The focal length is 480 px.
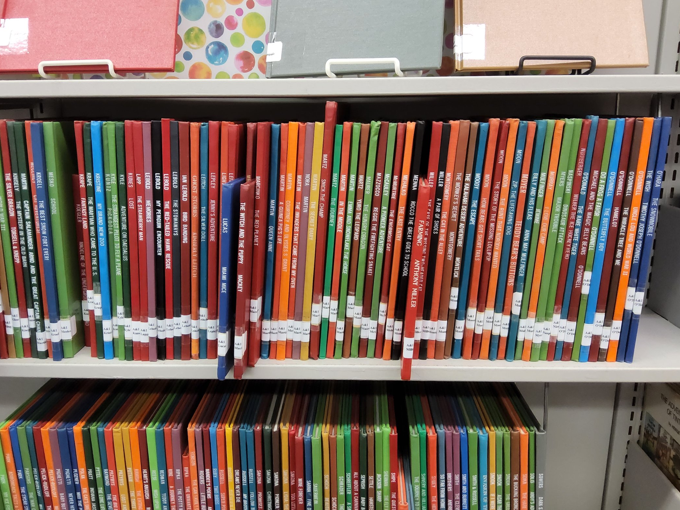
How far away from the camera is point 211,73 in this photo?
965 millimetres

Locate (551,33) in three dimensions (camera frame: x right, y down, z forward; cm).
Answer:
(35, -37, 81)

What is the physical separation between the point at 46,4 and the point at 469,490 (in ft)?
3.79

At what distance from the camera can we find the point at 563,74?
38.1 inches

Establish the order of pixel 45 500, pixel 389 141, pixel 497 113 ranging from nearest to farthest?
pixel 389 141, pixel 45 500, pixel 497 113

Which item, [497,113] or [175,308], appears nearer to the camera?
[175,308]

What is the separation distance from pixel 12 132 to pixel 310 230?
1.58 ft

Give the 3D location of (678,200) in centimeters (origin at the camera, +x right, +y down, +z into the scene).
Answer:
(74, -12, 106)

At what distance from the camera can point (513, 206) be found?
0.76 m

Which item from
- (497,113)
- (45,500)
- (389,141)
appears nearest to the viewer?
(389,141)

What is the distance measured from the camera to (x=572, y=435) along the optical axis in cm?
121

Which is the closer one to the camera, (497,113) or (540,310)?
(540,310)

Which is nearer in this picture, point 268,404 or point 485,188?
point 485,188

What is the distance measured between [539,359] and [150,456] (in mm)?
700

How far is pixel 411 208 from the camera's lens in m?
0.75

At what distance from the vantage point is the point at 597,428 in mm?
1200

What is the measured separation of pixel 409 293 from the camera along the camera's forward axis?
0.72 meters

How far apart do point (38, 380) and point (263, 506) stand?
0.70 metres

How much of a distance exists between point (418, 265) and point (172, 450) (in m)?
0.54

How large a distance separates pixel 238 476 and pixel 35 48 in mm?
840

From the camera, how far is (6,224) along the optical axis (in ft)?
2.47

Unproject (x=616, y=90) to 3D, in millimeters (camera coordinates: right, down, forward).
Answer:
(407, -243, 714)

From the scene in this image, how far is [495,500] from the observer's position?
873 mm
